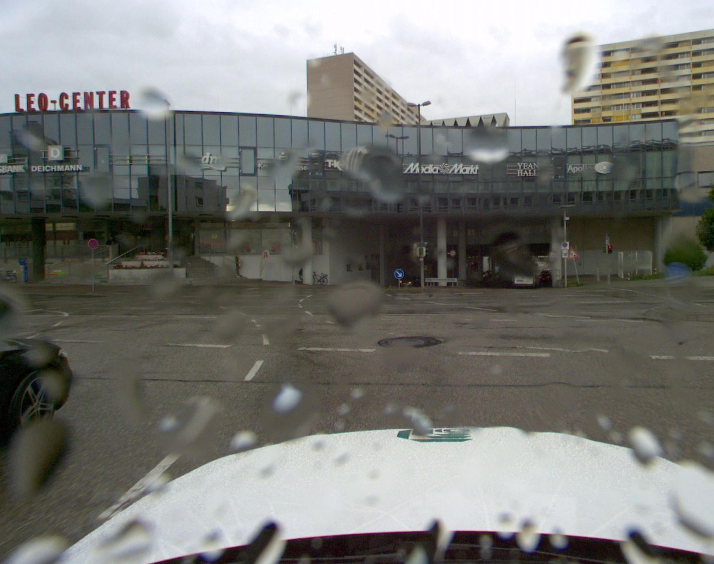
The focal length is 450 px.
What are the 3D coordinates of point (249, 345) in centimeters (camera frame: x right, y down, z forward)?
(-194, 116, 899)

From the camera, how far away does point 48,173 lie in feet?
94.0

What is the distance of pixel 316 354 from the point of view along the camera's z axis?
7789mm

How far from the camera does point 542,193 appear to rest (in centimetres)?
3388

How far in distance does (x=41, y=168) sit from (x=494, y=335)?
35765mm

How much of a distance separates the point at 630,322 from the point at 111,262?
3714 centimetres

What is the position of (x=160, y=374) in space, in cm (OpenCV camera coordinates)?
(-271, 128, 696)

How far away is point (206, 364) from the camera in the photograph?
7.42 m

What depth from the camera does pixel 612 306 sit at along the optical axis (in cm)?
1247

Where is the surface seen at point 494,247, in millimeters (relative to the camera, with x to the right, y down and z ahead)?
(17467, -4345, 54332)

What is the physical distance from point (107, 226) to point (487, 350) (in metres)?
40.0

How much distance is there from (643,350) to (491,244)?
4917 cm

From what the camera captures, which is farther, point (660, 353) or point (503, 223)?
point (503, 223)

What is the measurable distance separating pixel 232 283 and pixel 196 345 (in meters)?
26.9

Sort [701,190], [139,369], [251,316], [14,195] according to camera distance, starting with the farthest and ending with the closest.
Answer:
[14,195] > [701,190] > [251,316] > [139,369]

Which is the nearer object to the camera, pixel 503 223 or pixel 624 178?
pixel 624 178

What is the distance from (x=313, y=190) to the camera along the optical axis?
33798 mm

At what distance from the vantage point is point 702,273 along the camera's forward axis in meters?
27.7

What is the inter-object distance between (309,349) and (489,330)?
380 cm

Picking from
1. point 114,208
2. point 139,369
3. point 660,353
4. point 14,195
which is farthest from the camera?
point 14,195

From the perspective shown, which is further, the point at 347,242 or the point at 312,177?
the point at 347,242

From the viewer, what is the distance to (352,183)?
3417 centimetres

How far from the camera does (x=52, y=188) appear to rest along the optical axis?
34738 mm
